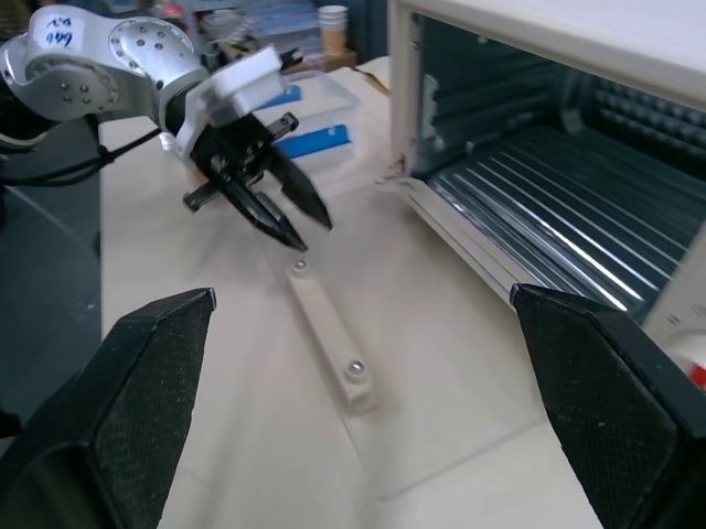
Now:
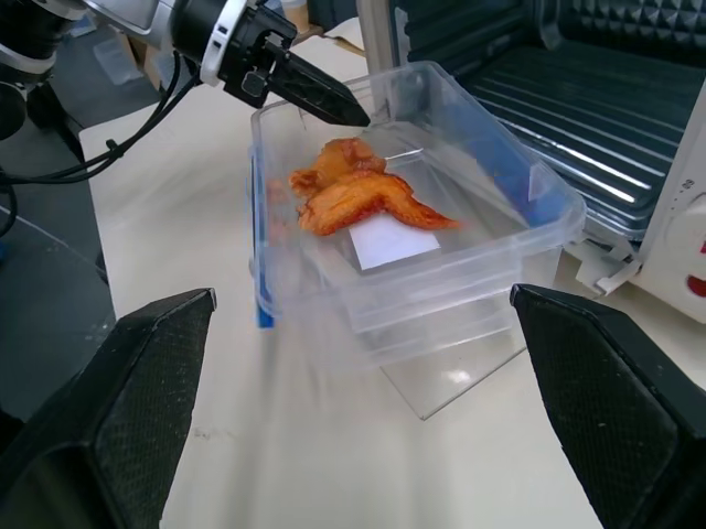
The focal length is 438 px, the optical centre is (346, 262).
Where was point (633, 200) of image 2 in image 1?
[624, 310]
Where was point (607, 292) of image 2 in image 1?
hidden
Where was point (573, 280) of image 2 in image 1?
hidden
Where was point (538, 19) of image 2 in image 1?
[562, 102]
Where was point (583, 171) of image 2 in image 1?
[580, 267]
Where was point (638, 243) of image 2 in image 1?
hidden
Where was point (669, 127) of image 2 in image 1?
[670, 241]
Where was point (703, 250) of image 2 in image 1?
hidden
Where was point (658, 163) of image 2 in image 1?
[654, 276]
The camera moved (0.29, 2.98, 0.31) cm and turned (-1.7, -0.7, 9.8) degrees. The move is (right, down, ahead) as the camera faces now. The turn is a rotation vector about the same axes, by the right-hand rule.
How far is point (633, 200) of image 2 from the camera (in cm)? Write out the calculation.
Same point in image 1: (624, 310)
Lens distortion: small
With the camera's turn undone = (624, 310) rotated by (1.7, 0.7, -9.8) degrees = (634, 249)
Shift in y = 249 − 200 = 49 px
Pixels from centre = 249 − 262 = -13 px
Depth = (focal length × move down − pixels from centre × move ahead) / shift = (438 × 2.98 − (-13) × 0.31) / 49 = (1305.24 − (-4.03)) / 49 = 1309.27 / 49 = 26.7 cm
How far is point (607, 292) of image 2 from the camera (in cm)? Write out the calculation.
Same point in image 1: hidden, so can't triangulate
Depth ≈ 23.4 cm
